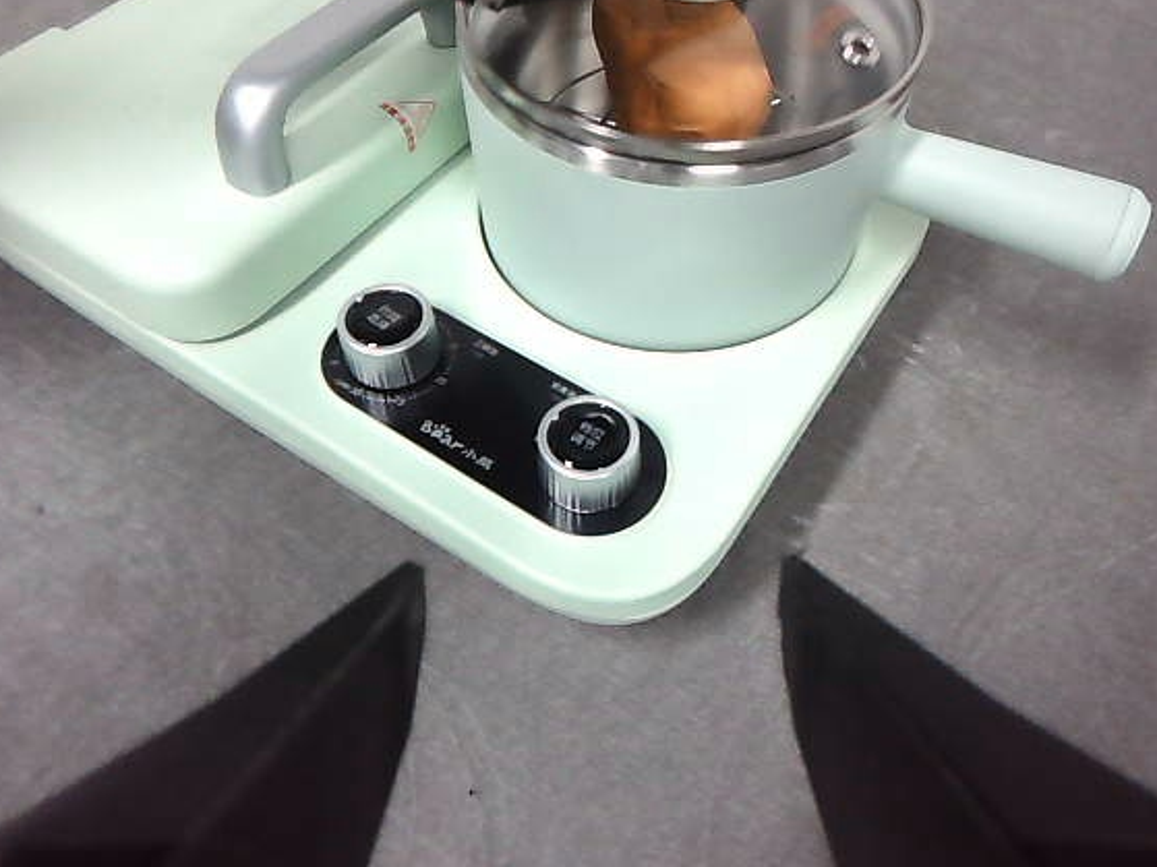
**Pushing the handle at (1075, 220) from its right side in the image, would it travel toward the middle or the edge of the photo?**
the middle

**Because of the handle, which side of the frame is the risky lane, right or left?**
right

